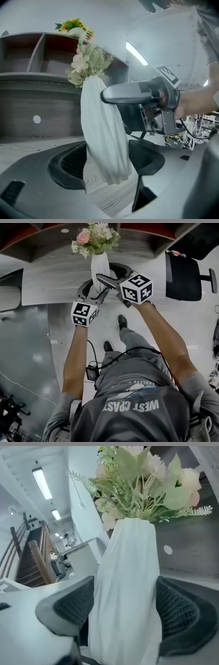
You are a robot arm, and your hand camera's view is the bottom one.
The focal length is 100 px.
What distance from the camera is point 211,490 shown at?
5.75 inches

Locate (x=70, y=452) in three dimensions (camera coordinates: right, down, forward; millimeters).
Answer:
(-581, -1303, 921)

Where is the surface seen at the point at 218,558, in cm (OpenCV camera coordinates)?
(34.5, 3.4, 23.4)

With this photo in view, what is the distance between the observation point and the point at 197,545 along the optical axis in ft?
0.94

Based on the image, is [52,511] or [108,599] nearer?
[108,599]

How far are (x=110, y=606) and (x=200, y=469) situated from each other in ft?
1.09

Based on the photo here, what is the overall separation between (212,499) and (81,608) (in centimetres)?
35.2

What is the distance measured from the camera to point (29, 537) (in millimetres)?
4492

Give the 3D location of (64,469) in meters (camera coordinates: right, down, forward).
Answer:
(-1.020, -1.712, 1.636)

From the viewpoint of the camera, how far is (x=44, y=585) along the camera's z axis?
216.7 cm

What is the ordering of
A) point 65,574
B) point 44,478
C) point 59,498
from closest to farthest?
1. point 44,478
2. point 59,498
3. point 65,574

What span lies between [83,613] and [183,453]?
0.38 meters

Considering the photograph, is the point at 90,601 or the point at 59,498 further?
the point at 59,498

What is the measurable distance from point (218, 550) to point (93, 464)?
94.1cm

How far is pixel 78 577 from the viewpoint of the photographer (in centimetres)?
111.1

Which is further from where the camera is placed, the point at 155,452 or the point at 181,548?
the point at 181,548

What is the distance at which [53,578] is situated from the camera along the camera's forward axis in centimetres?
249.5

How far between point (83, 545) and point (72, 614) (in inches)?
39.67

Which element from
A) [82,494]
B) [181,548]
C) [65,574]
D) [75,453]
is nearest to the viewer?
[181,548]

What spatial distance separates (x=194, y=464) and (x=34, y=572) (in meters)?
3.23

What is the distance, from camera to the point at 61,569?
11.600 ft

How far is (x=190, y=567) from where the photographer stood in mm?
357

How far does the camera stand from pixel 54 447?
1119 mm
